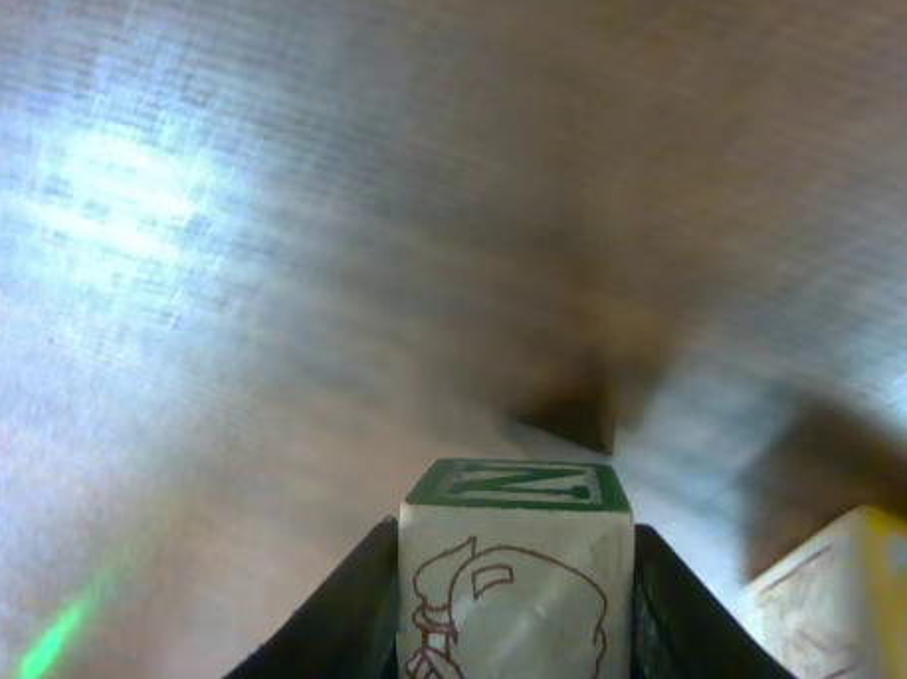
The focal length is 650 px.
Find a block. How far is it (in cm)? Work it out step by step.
Position in the image: (513, 527)
Edge pixels: (399, 569), (632, 569)
Apparent size = 632 - 399 = 233 px
Actual size ≈ 2.8 cm
Depth = focal length × actual size / apparent size = 650 × 2.8 / 233 = 7.8 cm
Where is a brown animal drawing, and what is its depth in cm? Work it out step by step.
Position in the image: (509, 602)
Edge pixels: (414, 607), (606, 607)
Apparent size = 606 - 414 = 192 px
Actual size ≈ 2.3 cm
Depth = focal length × actual size / apparent size = 650 × 2.3 / 192 = 7.8 cm
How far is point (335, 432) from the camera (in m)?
0.122
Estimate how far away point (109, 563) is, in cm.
18.7
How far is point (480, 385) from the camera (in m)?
0.105
